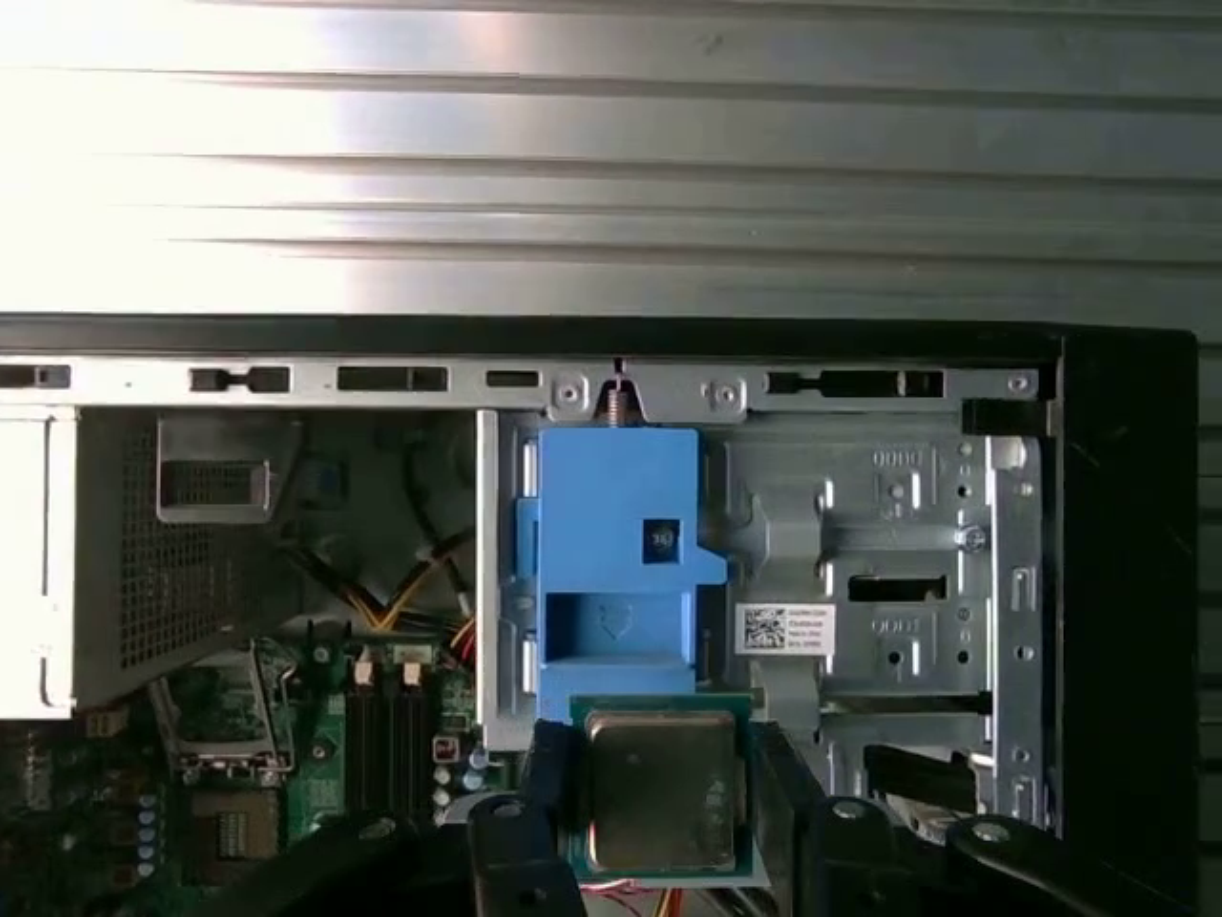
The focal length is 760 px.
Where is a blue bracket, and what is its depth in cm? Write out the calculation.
Location: (608, 549)
Edge pixels: (536, 578), (712, 552)
Apparent size = √((712 − 536)² + (578 − 552)²) = 178 px
Real size ≈ 4.3 cm
Depth = focal length × real size / apparent size = 760 × 4.3 / 178 = 18.4 cm
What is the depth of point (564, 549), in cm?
18.3
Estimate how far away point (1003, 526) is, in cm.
18.8
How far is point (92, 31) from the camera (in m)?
0.353
